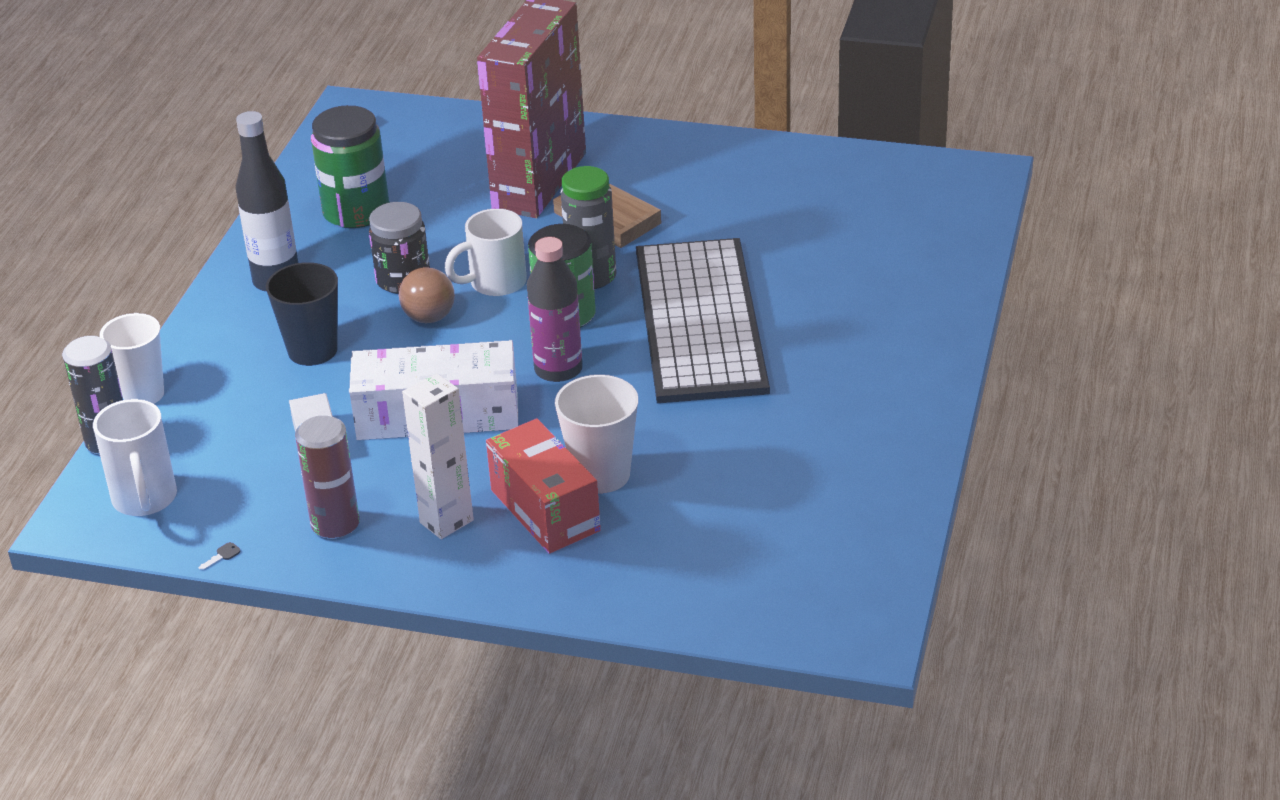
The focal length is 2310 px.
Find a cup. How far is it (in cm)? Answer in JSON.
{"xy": [599, 426], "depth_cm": 244.2}
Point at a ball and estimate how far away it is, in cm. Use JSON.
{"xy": [426, 295], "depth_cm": 272.9}
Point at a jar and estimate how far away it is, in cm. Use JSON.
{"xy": [592, 216], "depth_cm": 274.3}
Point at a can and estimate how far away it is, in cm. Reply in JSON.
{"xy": [91, 382], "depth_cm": 253.5}
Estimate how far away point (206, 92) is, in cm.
468.6
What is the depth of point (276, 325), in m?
2.784
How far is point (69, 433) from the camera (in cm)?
383.9
